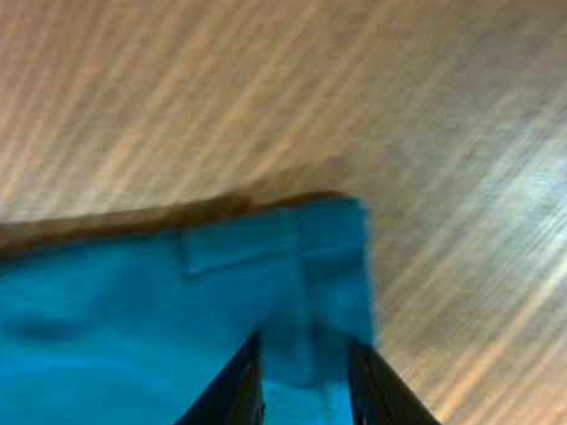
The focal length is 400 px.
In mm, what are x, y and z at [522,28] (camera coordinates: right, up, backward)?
(56, 44, -90)

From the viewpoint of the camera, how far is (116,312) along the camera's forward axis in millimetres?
104

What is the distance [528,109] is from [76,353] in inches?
5.09

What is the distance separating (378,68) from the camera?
9.3 cm

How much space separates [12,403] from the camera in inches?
4.33

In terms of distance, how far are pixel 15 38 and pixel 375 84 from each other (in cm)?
8.3

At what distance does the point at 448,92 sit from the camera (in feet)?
0.305

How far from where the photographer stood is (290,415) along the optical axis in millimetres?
108

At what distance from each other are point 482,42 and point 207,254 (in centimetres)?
8.4

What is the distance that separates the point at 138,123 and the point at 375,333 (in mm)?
80

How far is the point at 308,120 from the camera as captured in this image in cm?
9.5

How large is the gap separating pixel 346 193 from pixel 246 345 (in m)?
0.043

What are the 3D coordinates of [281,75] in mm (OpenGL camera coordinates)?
(0, 32, -94)

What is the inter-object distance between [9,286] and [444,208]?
0.360 feet

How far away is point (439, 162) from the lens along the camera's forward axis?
0.315 feet

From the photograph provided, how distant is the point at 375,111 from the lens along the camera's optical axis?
0.094 m

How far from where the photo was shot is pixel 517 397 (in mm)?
107

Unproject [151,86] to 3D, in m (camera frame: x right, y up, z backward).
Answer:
(-0.030, 0.029, -0.095)
